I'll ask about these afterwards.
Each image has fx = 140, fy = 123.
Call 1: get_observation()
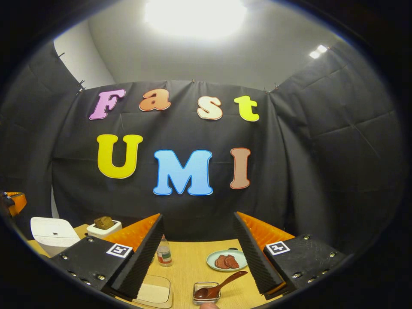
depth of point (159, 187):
80.4 centimeters.
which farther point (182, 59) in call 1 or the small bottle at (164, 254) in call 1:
Point (182, 59) in call 1.
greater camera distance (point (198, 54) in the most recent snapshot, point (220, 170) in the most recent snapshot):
Point (198, 54) in the most recent snapshot.
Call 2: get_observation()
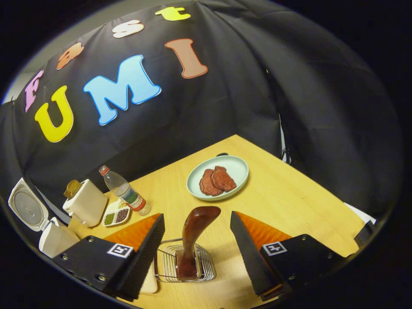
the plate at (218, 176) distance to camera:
41.5 centimeters.
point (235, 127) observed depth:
79.7 centimeters.
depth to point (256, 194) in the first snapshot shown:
92.0 centimeters.
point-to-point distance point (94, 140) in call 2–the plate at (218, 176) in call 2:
66.2 centimeters.
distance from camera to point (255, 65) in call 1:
148.6 centimeters.
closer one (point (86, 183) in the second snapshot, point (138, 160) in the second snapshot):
Point (86, 183) in the second snapshot.
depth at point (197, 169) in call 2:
50.4 centimeters.
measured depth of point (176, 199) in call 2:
43.0 centimeters.
